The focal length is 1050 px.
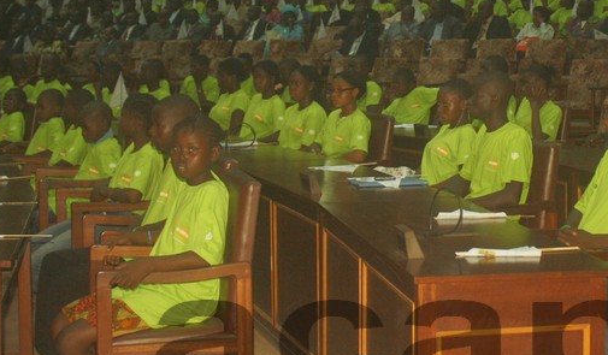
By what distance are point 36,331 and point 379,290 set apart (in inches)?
76.9

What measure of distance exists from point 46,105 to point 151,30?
30.8 feet

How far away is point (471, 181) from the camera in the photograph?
522cm

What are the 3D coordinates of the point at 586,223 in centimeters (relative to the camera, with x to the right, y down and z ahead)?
(110, 18, 404)

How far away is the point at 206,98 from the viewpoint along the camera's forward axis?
40.9 feet

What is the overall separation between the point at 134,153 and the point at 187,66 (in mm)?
9598

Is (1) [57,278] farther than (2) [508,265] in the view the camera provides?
Yes

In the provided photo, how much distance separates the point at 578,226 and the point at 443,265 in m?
1.45

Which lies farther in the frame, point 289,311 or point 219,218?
point 289,311

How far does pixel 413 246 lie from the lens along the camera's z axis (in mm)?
2980

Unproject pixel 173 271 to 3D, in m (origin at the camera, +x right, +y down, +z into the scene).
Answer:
(-0.42, 0.31, 3.46)

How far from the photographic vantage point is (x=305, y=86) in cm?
749

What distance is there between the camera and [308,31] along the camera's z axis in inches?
593

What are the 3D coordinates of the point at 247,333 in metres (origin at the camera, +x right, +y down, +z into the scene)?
(-0.19, 0.53, 3.58)

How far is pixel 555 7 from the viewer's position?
13261 millimetres

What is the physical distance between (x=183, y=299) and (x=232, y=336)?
235mm

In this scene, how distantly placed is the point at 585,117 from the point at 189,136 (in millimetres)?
7709

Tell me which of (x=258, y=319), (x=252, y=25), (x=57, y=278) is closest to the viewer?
(x=57, y=278)

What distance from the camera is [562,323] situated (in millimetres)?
2881

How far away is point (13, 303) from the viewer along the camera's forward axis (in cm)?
616

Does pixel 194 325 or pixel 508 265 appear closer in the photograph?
pixel 508 265

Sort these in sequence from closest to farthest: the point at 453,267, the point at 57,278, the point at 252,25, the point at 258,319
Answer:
the point at 453,267 → the point at 57,278 → the point at 258,319 → the point at 252,25

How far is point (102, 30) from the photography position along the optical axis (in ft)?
60.3
